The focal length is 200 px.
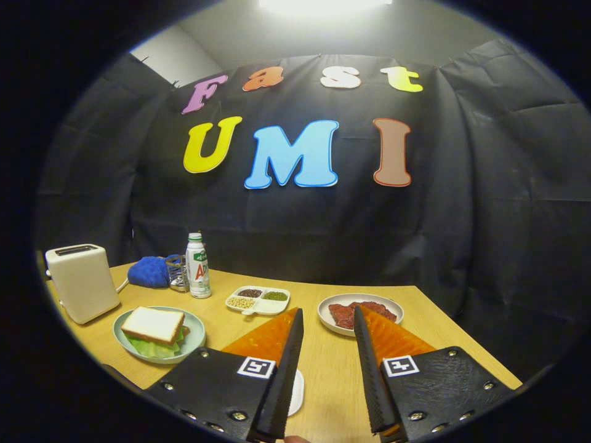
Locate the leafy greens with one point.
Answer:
(159, 347)

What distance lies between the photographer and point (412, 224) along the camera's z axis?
640mm

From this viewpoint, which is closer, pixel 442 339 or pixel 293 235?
pixel 442 339

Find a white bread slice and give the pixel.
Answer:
[153,324]

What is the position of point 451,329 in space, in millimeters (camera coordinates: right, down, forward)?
(330, 277, 279)

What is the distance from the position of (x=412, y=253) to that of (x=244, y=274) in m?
0.646

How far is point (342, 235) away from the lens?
26.92 inches

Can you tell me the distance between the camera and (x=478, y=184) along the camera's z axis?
513 millimetres

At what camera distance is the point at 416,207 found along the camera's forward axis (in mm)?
634

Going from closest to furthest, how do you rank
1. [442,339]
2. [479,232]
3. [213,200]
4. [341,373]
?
[341,373]
[442,339]
[479,232]
[213,200]

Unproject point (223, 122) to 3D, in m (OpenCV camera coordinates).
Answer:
(-0.369, -0.537, 0.816)

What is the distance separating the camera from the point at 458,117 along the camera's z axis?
55.2 centimetres

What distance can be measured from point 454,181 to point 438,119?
1.133ft

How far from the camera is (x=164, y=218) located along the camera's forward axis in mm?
844

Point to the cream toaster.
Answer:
[80, 282]

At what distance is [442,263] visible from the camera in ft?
1.905

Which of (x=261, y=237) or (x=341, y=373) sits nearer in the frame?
(x=341, y=373)

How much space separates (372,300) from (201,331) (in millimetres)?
418

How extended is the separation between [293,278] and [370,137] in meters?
0.667

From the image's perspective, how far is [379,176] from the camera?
0.653 metres
